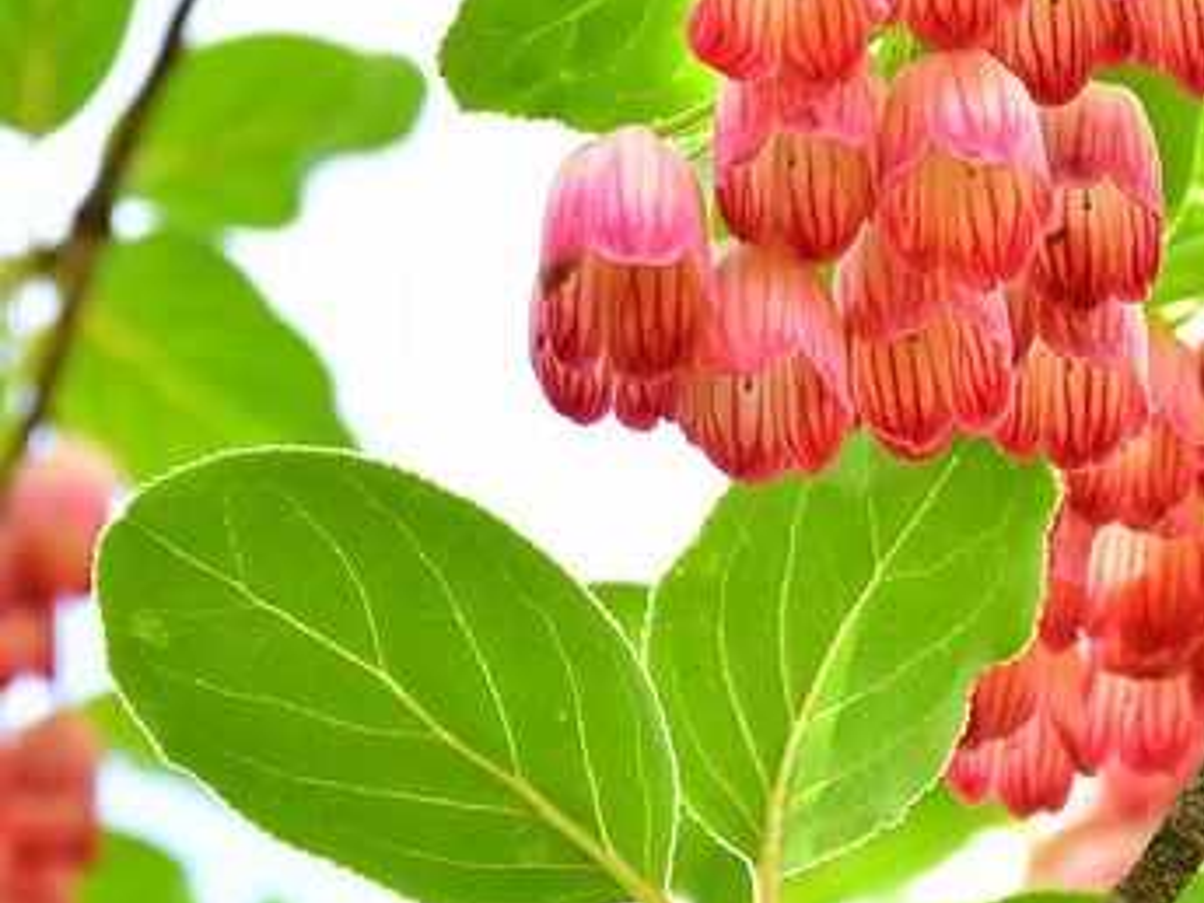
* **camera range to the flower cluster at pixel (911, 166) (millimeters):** 226
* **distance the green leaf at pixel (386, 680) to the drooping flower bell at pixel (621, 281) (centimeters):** 3
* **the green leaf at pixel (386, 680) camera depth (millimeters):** 243
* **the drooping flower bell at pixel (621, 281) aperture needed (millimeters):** 8
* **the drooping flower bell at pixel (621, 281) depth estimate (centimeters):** 23
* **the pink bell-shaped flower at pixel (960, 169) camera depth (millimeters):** 226
